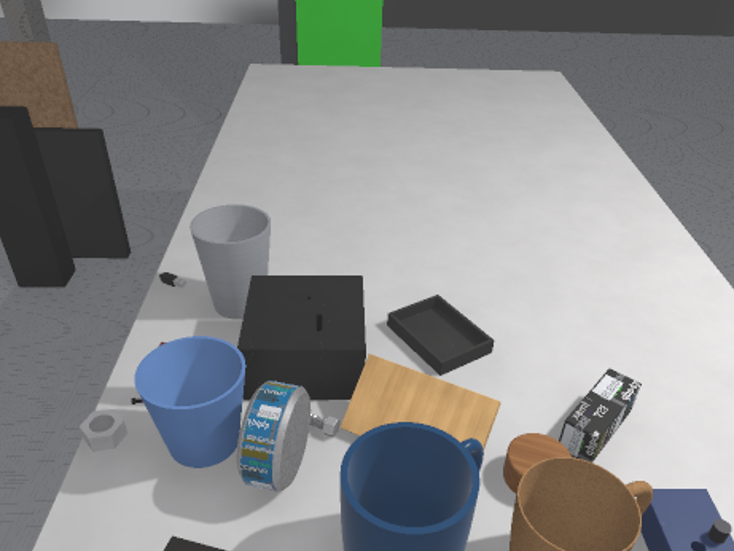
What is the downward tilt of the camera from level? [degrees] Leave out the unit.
34
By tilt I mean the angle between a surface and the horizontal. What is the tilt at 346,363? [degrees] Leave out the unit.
90
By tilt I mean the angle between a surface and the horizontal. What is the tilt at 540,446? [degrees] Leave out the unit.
0
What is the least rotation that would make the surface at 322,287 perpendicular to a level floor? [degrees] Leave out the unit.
90
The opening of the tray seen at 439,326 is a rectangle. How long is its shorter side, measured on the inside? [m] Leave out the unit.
0.06
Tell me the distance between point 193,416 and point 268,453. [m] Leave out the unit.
0.07
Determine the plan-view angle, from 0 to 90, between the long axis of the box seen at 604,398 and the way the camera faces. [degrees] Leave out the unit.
40
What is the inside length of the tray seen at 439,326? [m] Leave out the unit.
0.09
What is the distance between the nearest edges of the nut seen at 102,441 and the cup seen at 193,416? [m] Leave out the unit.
0.04
